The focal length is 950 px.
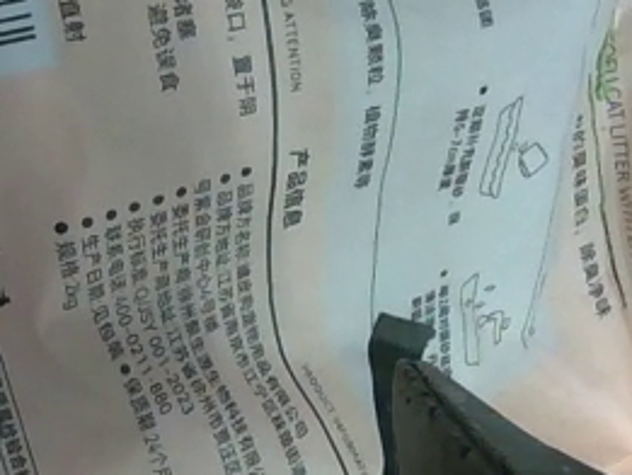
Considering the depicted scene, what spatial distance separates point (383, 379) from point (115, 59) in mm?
96

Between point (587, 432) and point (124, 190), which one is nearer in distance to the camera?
point (124, 190)

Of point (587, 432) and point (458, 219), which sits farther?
point (587, 432)

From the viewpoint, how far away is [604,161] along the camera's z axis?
9.77 inches

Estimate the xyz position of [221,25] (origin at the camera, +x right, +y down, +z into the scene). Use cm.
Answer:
(-1.6, -3.4, 15.3)

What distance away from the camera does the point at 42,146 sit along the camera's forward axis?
0.147 metres

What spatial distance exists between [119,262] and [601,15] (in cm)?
11.0

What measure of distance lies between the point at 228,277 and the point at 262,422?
0.029 meters

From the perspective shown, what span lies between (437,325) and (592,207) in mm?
60

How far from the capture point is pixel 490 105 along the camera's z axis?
0.623 ft

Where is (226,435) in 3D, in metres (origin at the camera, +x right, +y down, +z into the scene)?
(-0.017, 0.037, 0.175)

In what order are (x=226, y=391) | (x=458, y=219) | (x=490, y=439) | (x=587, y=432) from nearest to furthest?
(x=490, y=439) < (x=226, y=391) < (x=458, y=219) < (x=587, y=432)

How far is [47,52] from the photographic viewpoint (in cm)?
14.3

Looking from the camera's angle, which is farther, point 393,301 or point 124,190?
point 393,301

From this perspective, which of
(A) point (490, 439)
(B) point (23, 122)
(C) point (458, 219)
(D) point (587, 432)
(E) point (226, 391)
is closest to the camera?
(A) point (490, 439)

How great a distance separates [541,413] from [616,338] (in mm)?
32

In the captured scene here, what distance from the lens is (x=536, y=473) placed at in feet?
0.330

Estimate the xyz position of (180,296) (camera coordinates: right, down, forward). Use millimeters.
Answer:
(-25, 11, 171)

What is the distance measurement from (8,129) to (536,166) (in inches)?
4.47

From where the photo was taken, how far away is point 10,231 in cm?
15.1

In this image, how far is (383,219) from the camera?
7.59 inches

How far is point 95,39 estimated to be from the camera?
0.145 metres

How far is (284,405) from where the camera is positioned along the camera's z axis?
0.185 meters
